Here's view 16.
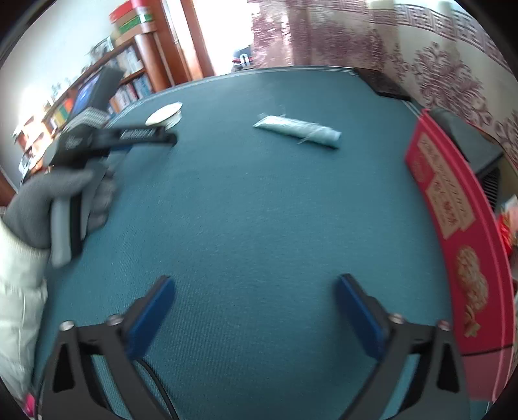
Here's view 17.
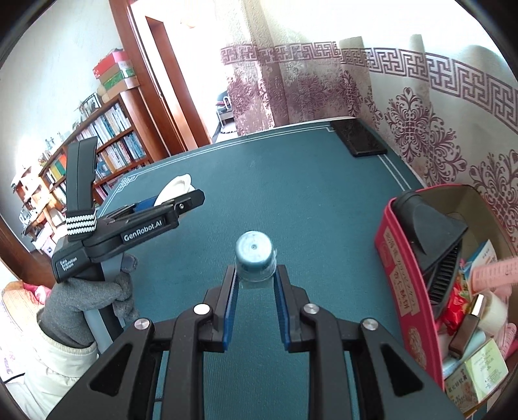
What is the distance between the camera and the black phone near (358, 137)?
About 35.4 centimeters
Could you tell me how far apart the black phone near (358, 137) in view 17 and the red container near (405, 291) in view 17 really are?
About 33.4 centimeters
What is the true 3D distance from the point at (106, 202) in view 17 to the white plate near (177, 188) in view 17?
About 45.0 centimeters
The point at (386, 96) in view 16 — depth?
About 24.4 centimeters
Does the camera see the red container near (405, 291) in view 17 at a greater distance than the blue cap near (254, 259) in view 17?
Yes
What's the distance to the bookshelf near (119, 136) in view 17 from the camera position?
About 106.2 centimeters
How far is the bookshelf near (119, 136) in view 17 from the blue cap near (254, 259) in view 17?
About 148.7 centimeters
